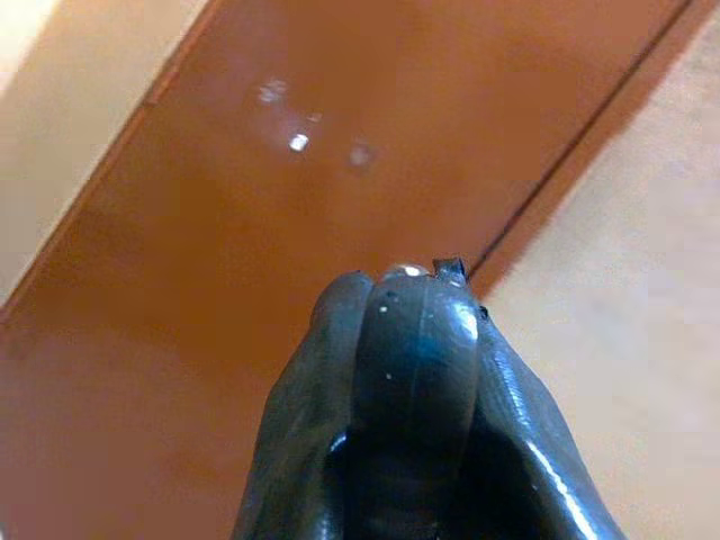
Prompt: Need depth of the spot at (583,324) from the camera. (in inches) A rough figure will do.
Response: roughly 21 inches

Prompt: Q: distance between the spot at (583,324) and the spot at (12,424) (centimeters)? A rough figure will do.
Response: roughly 111 centimeters

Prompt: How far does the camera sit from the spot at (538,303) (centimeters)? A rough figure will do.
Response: roughly 56 centimeters

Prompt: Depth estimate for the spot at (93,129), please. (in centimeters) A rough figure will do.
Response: roughly 91 centimeters

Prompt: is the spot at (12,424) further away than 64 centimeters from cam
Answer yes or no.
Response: yes

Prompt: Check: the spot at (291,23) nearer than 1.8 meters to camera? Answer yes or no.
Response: yes

